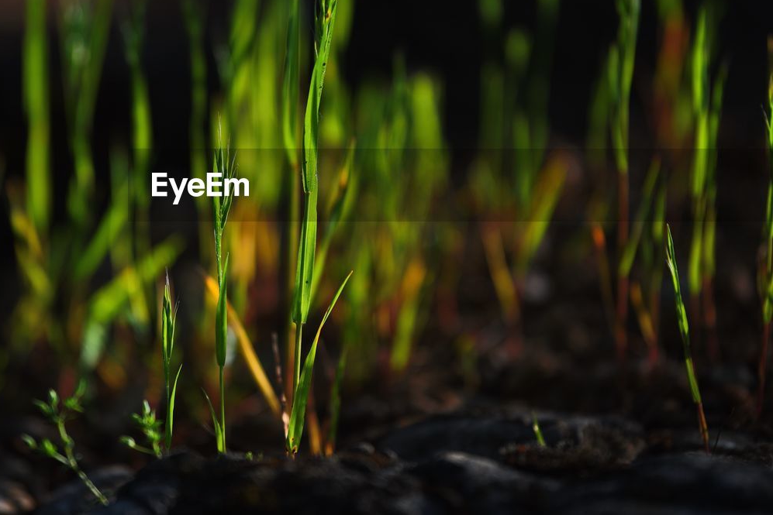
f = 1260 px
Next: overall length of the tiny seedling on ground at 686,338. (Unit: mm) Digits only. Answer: 48
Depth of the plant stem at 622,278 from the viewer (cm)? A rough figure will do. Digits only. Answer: 31
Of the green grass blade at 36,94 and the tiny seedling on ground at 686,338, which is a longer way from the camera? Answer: green grass blade
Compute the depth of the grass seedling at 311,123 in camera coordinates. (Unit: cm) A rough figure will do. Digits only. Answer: 26
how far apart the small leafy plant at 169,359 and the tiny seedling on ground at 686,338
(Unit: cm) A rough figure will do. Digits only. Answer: 11
